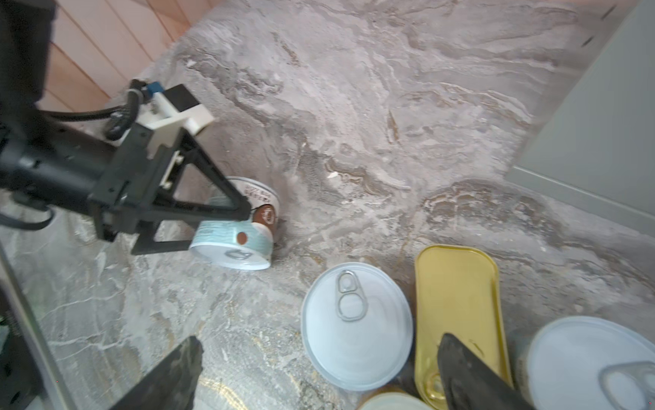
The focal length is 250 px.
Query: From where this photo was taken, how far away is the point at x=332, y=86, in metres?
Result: 0.369 meters
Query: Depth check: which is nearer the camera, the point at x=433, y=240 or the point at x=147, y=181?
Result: The point at x=147, y=181
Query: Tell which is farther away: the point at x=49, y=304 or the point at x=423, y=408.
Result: The point at x=49, y=304
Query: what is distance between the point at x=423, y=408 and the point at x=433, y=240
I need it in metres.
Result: 0.140 meters
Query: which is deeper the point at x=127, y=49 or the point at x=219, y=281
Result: The point at x=127, y=49
